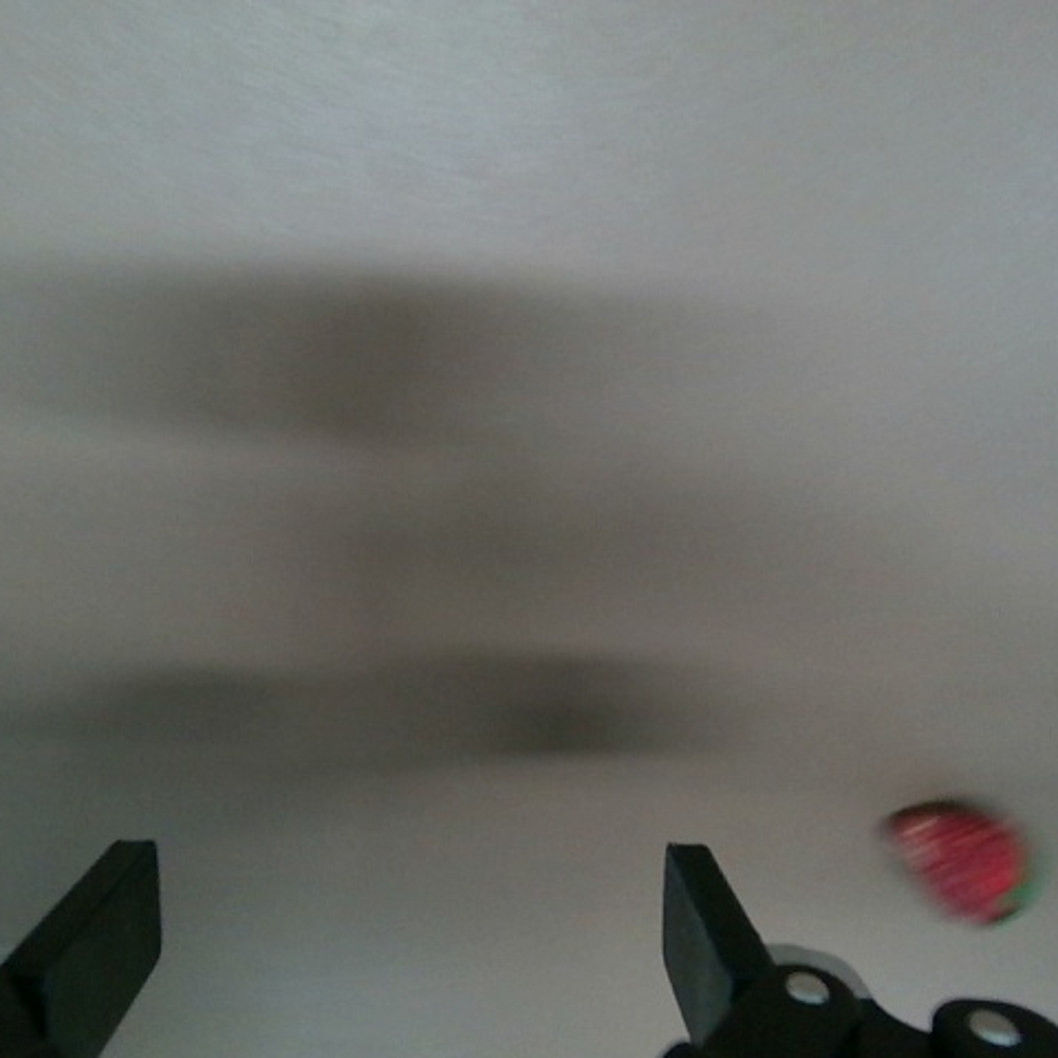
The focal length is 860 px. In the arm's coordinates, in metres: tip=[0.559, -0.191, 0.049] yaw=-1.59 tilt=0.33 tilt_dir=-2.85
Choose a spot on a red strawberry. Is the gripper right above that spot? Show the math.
Red strawberry: at (957, 860)
Spot straight below the gripper: (403, 706)
Offset right in the picture ≈ 0.154 m
Offset up in the picture ≈ -0.059 m
Picture right, in the arm's axes = (cos(yaw), sin(yaw)) = (cos(-1.59), sin(-1.59)) = (-0.019, -1.000)
Picture up, in the arm's axes = (-sin(yaw), cos(yaw)) = (1.000, -0.019)
Move = offset right × picture right + offset up × picture up = 0.154 × (-0.019, -1.000) + (-0.059) × (1.000, -0.019) = (-0.062, -0.153) m
Goal = tip + move = (0.559, -0.191) + (-0.062, -0.153) = (0.497, -0.344) m
Length of the move = √((-0.062)² + (-0.153)²) = 0.165 m
Lined up (within 0.02 m)? 0.165 ≥ 0.02, so no
